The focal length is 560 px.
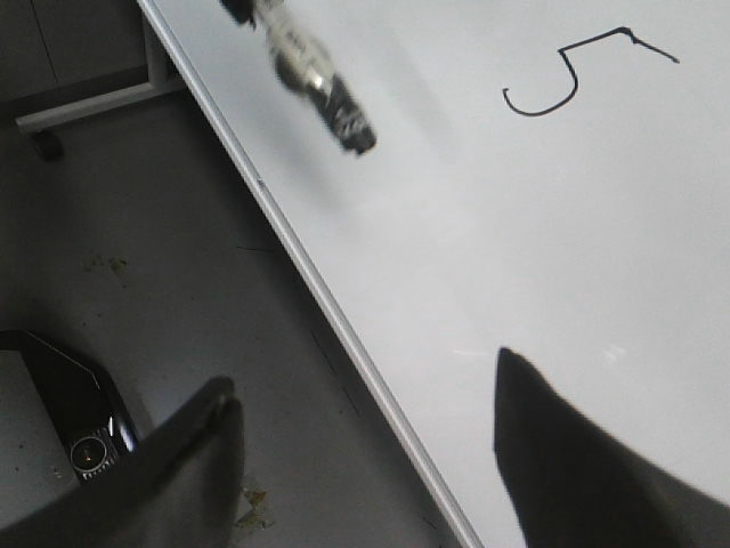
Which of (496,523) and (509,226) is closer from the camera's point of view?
(509,226)

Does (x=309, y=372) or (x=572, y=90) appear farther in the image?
(x=309, y=372)

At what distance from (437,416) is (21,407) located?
622mm

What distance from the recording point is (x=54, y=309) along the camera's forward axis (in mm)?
1098

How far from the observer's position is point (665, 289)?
1.116ft

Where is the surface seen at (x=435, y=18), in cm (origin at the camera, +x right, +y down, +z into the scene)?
(5.2, -17.0, 39.8)

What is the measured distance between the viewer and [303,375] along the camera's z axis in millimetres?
1162

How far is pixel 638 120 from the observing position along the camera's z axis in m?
0.336

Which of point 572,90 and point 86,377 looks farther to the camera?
point 86,377

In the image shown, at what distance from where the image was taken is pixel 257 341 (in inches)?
45.84

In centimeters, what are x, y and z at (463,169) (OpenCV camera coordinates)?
(7.3, -6.5, 40.2)

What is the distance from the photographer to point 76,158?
123.3 cm

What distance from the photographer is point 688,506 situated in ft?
0.217

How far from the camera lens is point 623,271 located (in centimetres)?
35.2

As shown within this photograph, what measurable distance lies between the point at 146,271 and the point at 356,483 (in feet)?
1.987

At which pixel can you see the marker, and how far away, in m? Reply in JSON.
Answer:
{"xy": [314, 79], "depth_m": 0.260}

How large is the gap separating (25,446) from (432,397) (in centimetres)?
57.2

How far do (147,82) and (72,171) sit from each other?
0.259 metres
